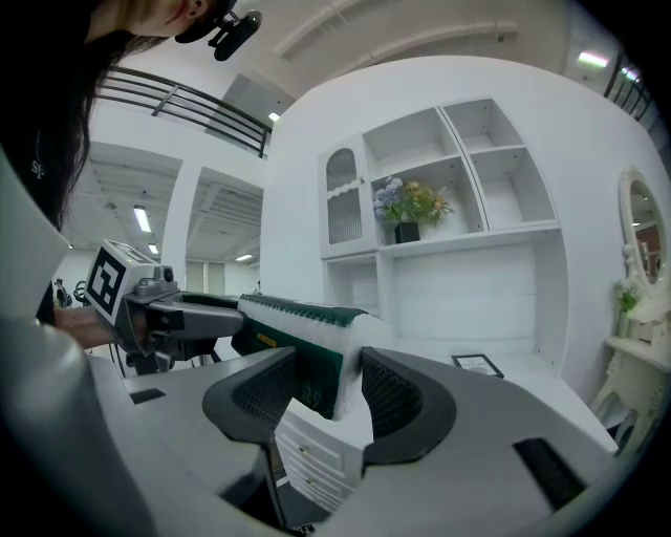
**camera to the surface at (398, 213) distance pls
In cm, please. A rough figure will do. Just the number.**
64

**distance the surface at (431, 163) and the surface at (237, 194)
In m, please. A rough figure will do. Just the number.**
2.54

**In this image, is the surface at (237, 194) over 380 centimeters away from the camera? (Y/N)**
N

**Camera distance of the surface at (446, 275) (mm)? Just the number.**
649

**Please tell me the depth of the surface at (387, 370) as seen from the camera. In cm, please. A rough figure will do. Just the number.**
8

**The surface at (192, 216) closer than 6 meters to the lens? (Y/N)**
Y

